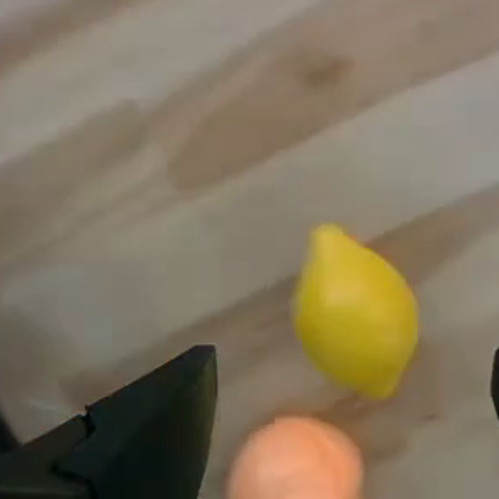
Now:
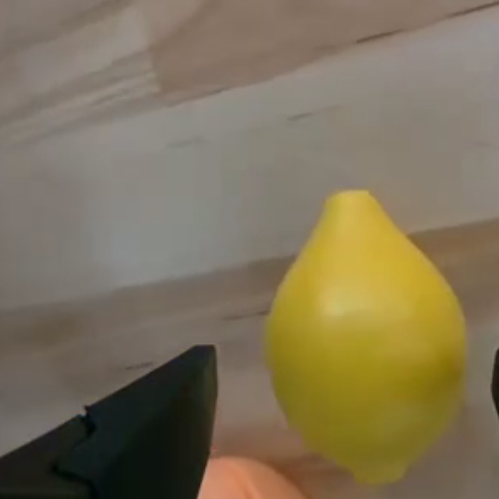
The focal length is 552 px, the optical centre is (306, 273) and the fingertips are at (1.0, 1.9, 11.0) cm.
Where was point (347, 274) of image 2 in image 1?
[335, 277]
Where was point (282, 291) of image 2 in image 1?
[301, 295]
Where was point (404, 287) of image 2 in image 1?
[371, 278]
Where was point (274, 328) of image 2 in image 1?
[300, 323]
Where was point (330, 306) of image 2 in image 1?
[330, 300]
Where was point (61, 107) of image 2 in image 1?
[108, 218]
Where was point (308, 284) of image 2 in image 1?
[317, 285]
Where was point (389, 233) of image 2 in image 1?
[354, 245]
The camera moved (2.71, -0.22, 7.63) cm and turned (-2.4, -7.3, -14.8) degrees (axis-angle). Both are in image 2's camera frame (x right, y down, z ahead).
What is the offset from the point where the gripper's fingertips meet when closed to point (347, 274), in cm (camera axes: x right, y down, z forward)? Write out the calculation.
In image 1: (335, 277)
Lens distortion: small
Corrected for the turn = (335, 277) rotated by (2.4, 7.3, 14.8) degrees = (407, 271)
Disparity in x = 407 - 347 = 60 px
Pixels from centre = 407 - 306 = 101 px
Depth = (focal length * move right - pixels from centre * move ahead) / disparity = (552 * 2.71 - 101 * 7.63) / 60 = (1495.92 - 770.63) / 60 = 725.29 / 60 = 12.1 cm
Right of the camera = (x - centre x) * depth / focal length = (347 - 306) * 12.1 / 552 = 0.9 cm
Down from the camera = (y - centre y) * depth / focal length = (274 - 273) * 12.1 / 552 = 0.0 cm
Offset = (right, down, depth) - fingertips = (0.9, 0.0, 12.1) - (1.0, 1.9, 11.0) = (-0.1, -1.9, 1.1) cm
Between the fingers? no
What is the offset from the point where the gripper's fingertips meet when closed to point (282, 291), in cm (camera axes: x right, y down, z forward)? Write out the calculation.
In image 1: (301, 295)
Lens distortion: small
Corrected for the turn = (301, 295) rotated by (2.4, 7.3, 14.8) degrees = (368, 279)
Disparity in x = 368 - 282 = 86 px
Pixels from centre = 368 - 306 = 62 px
Depth = (focal length * move right - pixels from centre * move ahead) / disparity = (552 * 2.71 - 62 * 7.63) / 86 = (1495.92 - 473.06) / 86 = 1022.86 / 86 = 11.9 cm
Right of the camera = (x - centre x) * depth / focal length = (282 - 306) * 11.9 / 552 = -0.5 cm
Down from the camera = (y - centre y) * depth / focal length = (291 - 273) * 11.9 / 552 = 0.4 cm
Offset = (right, down, depth) - fingertips = (-0.5, 0.4, 11.9) - (1.0, 1.9, 11.0) = (-1.5, -1.5, 0.9) cm
Between the fingers? maybe
